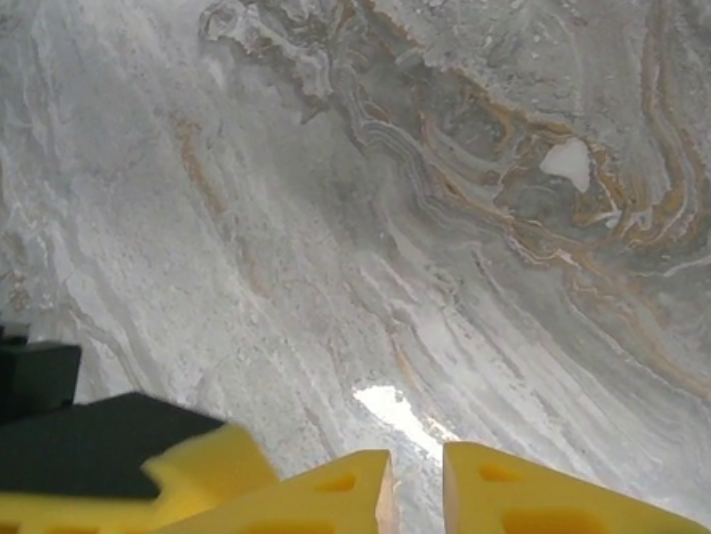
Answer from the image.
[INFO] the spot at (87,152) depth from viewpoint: 40 cm
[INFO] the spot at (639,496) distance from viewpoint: 23 cm
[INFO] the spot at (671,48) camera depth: 22 cm
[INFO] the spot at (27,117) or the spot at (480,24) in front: The spot at (480,24)
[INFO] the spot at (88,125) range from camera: 40 cm
